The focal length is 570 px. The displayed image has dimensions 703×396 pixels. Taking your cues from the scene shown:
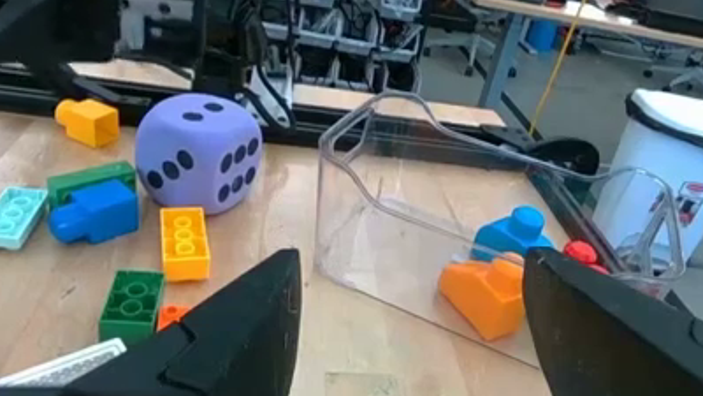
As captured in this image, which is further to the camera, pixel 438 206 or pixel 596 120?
pixel 596 120

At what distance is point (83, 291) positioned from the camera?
0.39m

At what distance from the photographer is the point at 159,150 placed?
45.6cm

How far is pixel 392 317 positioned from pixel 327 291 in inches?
2.08

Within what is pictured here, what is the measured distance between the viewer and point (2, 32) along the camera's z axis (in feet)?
0.74

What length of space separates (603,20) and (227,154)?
2.06m

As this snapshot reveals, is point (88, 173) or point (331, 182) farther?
point (88, 173)

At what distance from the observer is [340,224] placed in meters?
0.42

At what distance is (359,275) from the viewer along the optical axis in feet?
1.41

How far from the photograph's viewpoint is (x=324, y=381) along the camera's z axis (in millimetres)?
361

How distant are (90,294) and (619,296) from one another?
14.89 inches

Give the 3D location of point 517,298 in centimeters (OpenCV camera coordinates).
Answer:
(11.3, 6.8, 38.8)

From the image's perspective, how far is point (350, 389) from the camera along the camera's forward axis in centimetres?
35.9

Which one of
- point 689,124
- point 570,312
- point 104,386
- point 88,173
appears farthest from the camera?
point 689,124

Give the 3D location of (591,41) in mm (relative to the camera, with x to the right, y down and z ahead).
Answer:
(2134, -1393, 4934)

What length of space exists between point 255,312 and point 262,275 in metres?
0.01

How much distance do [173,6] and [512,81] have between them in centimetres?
362.7

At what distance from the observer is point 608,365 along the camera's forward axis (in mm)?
76

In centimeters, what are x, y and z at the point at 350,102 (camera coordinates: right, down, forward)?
(-0.1, -12.5, 73.9)

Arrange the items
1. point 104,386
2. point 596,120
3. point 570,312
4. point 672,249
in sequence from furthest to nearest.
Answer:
point 596,120
point 672,249
point 570,312
point 104,386

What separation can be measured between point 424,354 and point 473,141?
0.30 meters

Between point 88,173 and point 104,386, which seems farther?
point 88,173

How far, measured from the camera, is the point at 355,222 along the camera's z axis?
40.7 centimetres
